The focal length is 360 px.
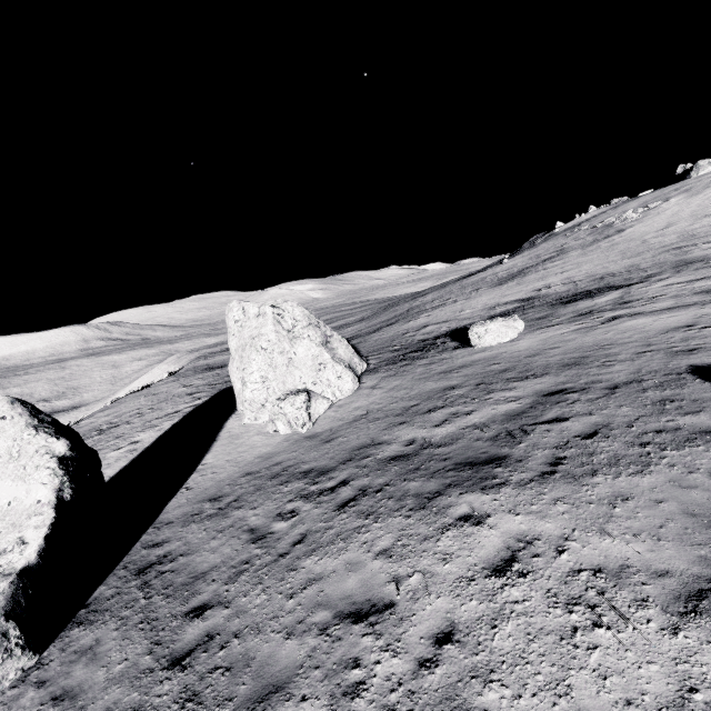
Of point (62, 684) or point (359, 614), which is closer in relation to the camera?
point (359, 614)

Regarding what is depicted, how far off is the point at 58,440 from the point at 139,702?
7.54m

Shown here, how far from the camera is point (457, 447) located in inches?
371

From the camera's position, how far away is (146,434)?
24969 mm

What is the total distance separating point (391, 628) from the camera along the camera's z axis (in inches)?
209

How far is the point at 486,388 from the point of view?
41.2 ft

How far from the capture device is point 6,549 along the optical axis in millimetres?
8352

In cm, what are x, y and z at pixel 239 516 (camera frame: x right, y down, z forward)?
(-339, 469, 1038)

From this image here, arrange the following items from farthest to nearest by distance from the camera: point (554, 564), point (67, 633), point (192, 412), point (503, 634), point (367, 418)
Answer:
point (192, 412) > point (367, 418) > point (67, 633) > point (554, 564) > point (503, 634)

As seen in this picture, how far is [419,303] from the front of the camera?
46562 millimetres

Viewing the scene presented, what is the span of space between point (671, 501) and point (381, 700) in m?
5.28

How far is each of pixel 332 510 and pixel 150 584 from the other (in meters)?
4.92

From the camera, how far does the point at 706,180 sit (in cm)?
4397

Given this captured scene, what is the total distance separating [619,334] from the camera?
1401cm

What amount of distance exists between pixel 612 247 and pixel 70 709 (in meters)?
46.1

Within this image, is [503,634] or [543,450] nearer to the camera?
[503,634]

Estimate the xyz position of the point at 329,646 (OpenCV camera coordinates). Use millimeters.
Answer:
(-402, 4469, 5469)

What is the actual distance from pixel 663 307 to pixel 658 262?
13.4m

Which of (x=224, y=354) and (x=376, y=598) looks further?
(x=224, y=354)

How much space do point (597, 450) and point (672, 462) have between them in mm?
1191

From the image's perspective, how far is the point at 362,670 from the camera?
4.94 meters

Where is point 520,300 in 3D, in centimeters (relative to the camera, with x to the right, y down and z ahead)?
(1254, -418, 2703)

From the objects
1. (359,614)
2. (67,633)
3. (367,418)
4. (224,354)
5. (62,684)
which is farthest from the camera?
(224,354)
